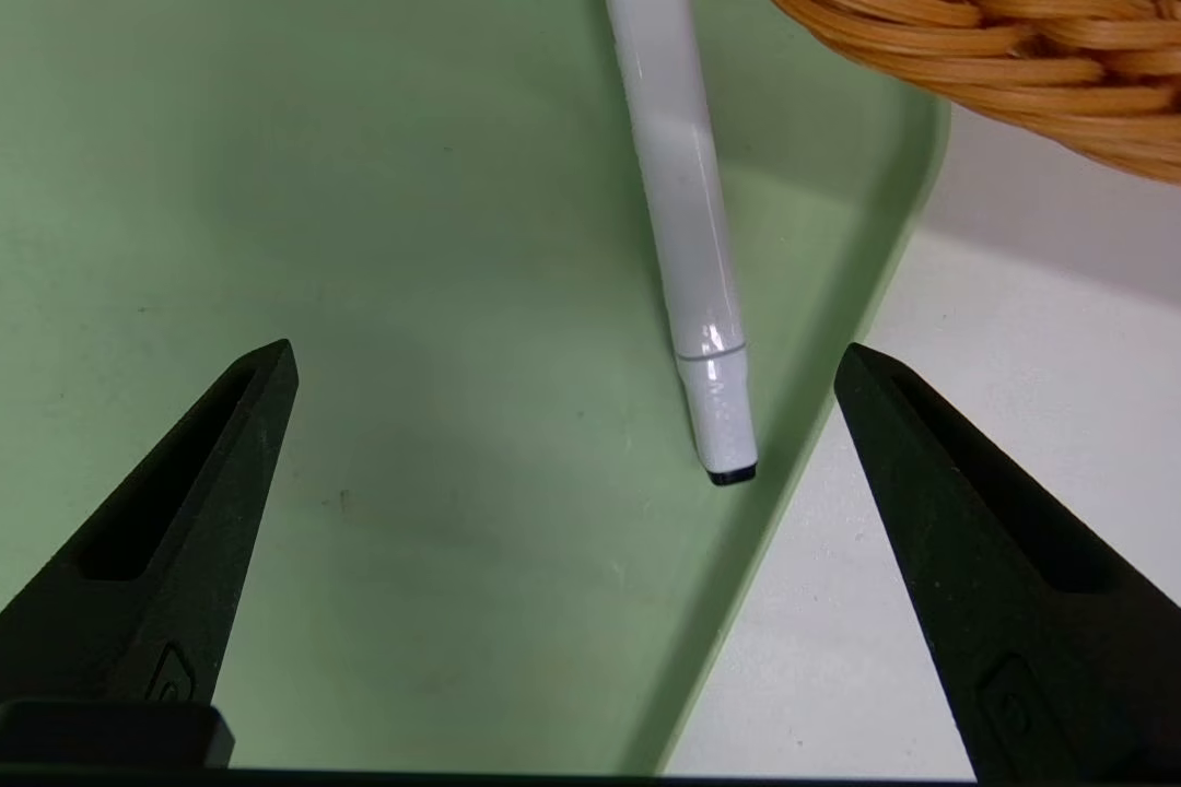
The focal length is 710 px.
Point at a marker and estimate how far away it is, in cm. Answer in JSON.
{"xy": [687, 241], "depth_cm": 15.1}
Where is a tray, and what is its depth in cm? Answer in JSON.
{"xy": [125, 219], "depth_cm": 16.9}
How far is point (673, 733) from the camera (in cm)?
20.9
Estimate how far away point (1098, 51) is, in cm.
8.3
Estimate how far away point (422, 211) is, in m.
0.17
